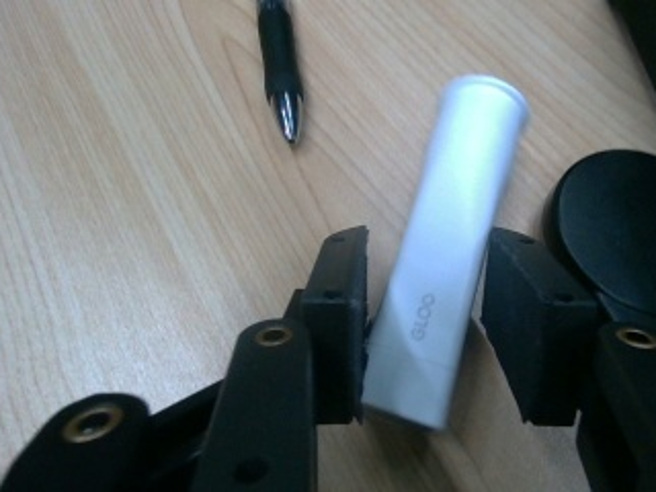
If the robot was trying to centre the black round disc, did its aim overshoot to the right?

no

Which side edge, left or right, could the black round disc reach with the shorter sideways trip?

right

